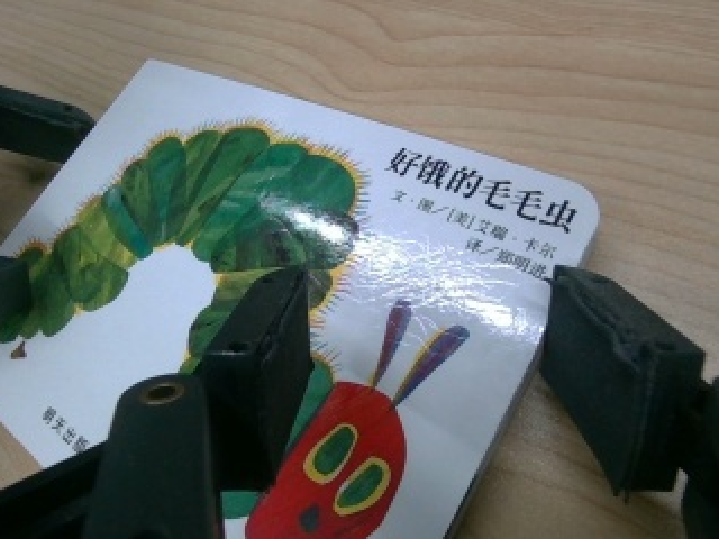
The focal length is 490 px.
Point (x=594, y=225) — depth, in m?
0.091
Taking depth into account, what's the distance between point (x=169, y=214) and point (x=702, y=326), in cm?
14.7
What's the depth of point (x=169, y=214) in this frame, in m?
0.155
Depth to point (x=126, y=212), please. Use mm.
163
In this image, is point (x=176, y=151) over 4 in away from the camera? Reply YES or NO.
YES.
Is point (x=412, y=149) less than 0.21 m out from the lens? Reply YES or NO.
YES.
